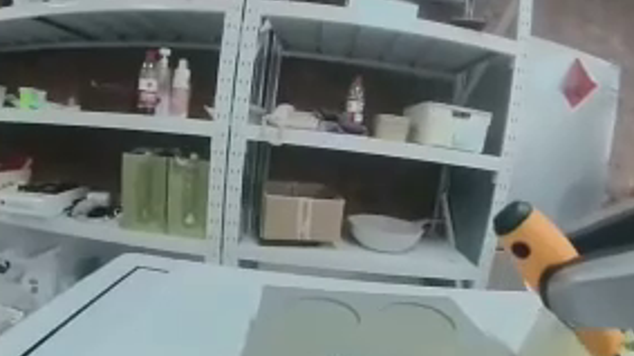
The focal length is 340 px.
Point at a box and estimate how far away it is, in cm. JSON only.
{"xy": [296, 211], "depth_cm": 114.9}
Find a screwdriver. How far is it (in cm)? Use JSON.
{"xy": [536, 242], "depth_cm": 13.2}
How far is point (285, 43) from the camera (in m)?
1.486
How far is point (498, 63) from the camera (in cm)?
120.8
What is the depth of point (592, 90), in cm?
113.5
